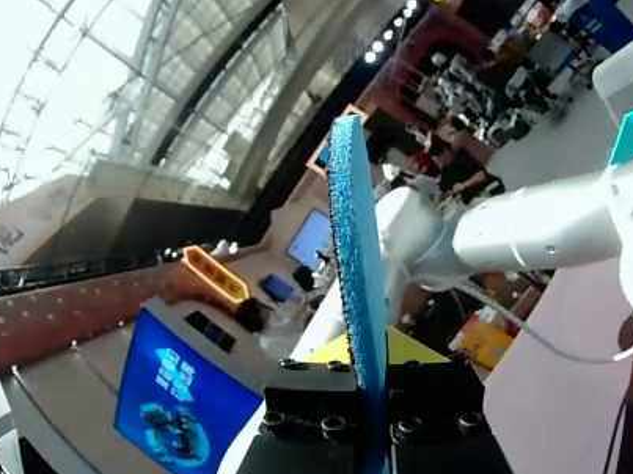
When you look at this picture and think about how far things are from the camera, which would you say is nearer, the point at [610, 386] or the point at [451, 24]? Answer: the point at [610, 386]
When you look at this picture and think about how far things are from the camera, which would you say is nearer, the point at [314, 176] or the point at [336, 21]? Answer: the point at [336, 21]
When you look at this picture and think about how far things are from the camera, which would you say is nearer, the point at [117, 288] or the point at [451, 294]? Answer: the point at [451, 294]
